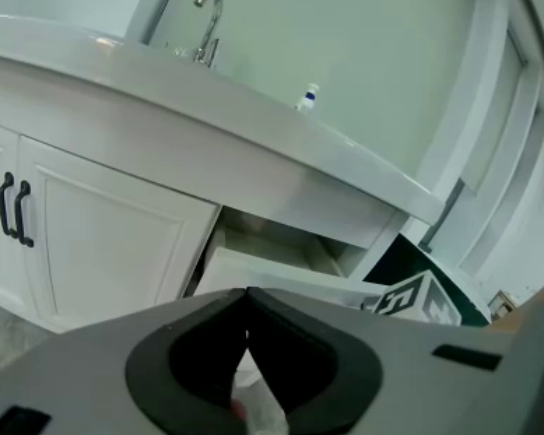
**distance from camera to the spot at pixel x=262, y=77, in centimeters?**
71.4 cm.

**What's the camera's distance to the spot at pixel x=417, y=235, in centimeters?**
124.4 cm.

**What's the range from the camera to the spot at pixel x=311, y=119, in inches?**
8.2 in.

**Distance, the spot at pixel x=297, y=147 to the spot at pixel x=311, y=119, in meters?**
0.033 m.

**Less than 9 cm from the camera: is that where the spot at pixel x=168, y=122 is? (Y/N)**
N.

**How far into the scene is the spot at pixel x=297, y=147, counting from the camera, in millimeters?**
219 mm.

